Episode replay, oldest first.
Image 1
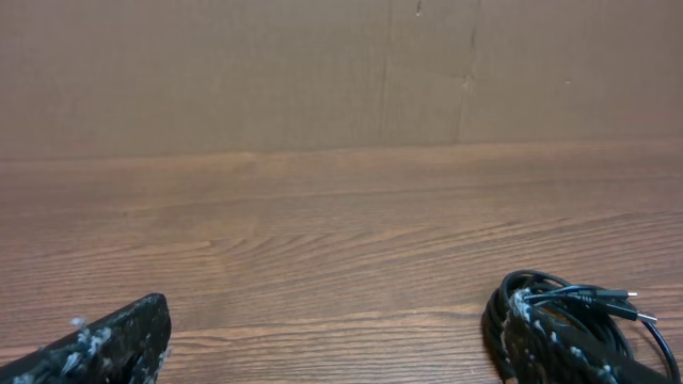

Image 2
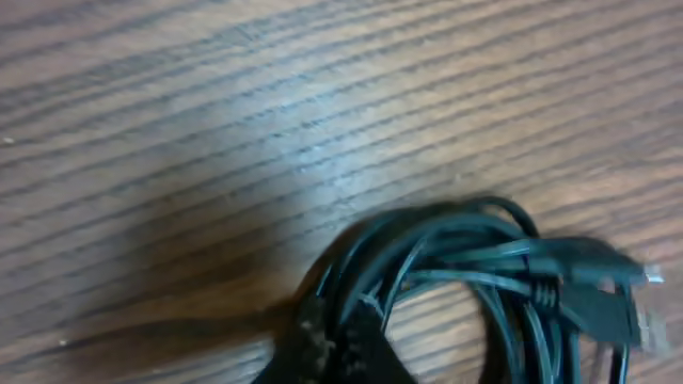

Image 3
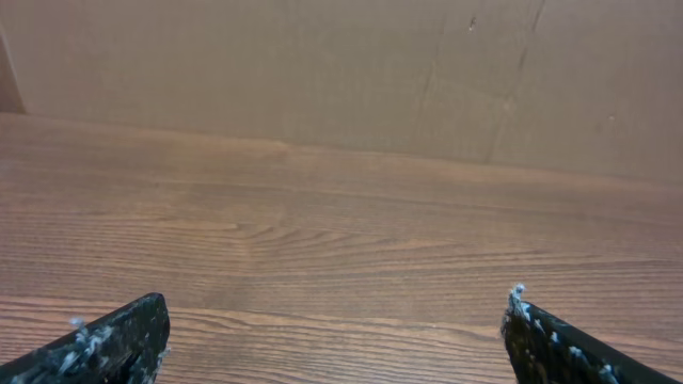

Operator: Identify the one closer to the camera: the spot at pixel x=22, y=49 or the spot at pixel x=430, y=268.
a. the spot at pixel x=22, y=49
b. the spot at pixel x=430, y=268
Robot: b
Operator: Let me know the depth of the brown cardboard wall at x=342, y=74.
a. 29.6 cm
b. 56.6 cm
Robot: b
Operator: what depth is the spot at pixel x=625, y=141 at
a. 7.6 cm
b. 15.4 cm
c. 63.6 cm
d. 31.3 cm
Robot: c
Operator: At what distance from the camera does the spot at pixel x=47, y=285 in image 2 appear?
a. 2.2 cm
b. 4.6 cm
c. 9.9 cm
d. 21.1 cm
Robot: c
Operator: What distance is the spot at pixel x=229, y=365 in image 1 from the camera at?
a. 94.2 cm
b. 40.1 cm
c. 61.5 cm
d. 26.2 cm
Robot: d
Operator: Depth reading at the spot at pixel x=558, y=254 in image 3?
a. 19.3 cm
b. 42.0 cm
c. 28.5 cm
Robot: b
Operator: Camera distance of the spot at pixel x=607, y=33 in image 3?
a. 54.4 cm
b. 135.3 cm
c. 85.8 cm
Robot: a
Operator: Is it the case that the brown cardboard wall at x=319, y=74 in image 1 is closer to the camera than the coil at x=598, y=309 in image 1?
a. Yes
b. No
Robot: b
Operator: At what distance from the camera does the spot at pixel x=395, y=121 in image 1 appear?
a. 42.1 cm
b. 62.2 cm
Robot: b
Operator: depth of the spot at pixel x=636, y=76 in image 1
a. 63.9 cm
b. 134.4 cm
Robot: a
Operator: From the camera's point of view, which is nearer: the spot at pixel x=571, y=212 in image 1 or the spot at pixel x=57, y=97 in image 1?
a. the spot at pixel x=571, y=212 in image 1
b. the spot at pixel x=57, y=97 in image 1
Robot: a
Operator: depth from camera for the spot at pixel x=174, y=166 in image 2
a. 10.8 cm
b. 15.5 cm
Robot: a
